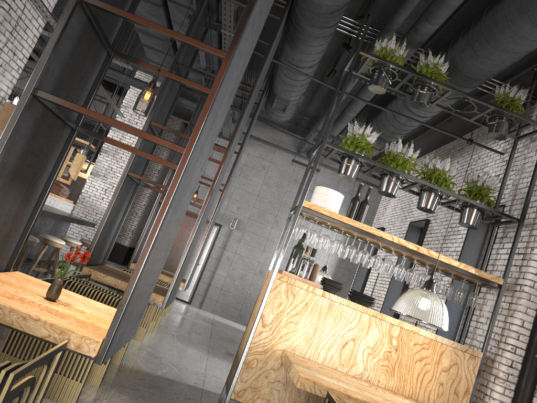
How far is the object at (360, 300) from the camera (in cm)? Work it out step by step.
Opposite edges: (348, 296), (374, 301)
Physical size: about 29.4 cm
Apparent size = sqrt((374 - 348)^2 + (301 - 296)^2) = 26 px
Focal length: about 460 px
Distance = focal length * physical size / apparent size = 460 * 29.4 / 26 = 520.2 cm
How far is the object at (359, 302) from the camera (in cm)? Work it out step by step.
Opposite edges: (347, 298), (374, 303)
Physical size: about 29.5 cm
Apparent size = sqrt((374 - 347)^2 + (303 - 298)^2) = 27 px
Distance = focal length * physical size / apparent size = 460 * 29.5 / 27 = 502.6 cm
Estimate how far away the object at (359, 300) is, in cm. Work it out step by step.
Opposite edges: (348, 294), (374, 304)
Physical size: about 29.3 cm
Apparent size = sqrt((374 - 348)^2 + (304 - 294)^2) = 28 px
Distance = focal length * physical size / apparent size = 460 * 29.3 / 28 = 481.4 cm
